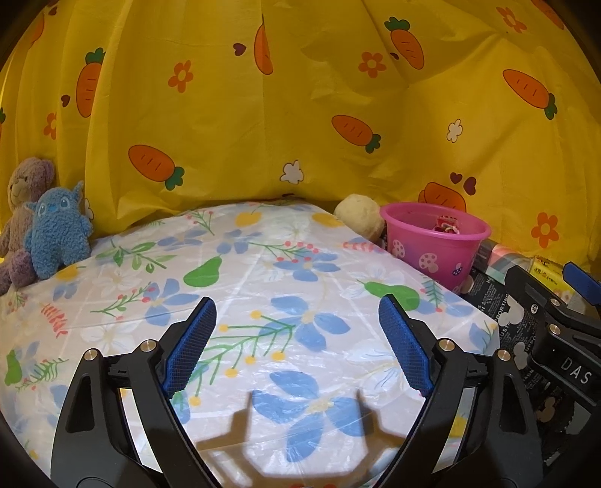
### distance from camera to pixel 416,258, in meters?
0.359 m

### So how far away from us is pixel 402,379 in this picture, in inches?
7.1 in

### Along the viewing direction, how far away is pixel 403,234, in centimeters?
36.7 cm

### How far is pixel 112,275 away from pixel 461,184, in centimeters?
84.0 cm

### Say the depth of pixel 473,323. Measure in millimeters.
232 mm

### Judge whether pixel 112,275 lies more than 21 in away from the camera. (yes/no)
no

